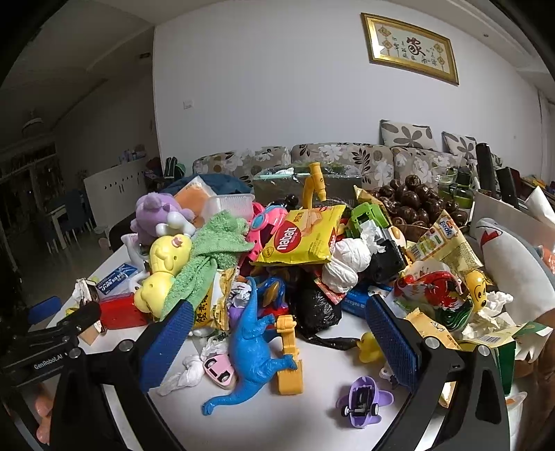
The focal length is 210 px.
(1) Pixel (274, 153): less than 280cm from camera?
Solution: yep
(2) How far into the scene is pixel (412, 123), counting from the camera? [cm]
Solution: 134.5cm
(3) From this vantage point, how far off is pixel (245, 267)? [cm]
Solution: 27.1cm
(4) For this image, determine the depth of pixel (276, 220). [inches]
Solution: 10.7in
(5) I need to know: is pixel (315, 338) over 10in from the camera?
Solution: nope
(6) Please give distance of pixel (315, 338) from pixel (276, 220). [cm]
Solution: 15.1cm
